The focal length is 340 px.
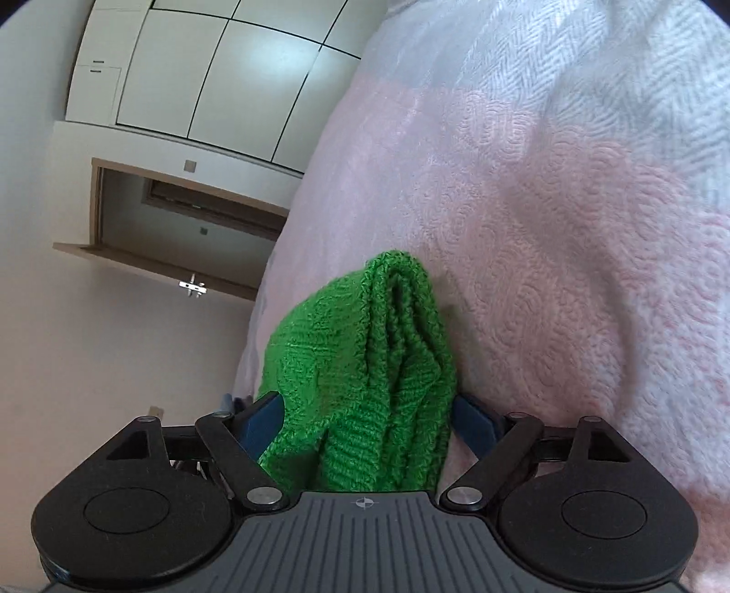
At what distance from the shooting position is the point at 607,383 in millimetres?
76

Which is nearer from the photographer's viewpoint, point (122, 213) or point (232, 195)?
point (232, 195)

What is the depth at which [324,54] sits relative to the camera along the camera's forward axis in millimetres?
1597

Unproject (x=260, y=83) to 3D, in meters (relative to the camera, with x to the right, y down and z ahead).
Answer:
(-0.656, -1.434, 1.671)

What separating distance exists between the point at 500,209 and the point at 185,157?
2.413 m

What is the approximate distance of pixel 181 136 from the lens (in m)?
1.801

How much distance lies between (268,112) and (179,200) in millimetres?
1815

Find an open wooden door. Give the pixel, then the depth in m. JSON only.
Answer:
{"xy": [174, 233], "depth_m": 3.146}

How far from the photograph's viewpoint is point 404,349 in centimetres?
14.7

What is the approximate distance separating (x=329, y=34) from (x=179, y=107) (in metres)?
1.059

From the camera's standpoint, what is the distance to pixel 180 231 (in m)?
3.148

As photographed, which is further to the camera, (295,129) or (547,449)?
(295,129)

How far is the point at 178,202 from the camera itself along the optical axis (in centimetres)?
303.8

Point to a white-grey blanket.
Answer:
[593, 59]

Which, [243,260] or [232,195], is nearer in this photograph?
[232,195]

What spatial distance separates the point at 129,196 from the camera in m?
2.771

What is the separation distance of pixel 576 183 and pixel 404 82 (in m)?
0.390

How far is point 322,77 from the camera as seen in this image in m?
1.700

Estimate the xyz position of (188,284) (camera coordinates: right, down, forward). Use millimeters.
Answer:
(-1063, -182, 1832)
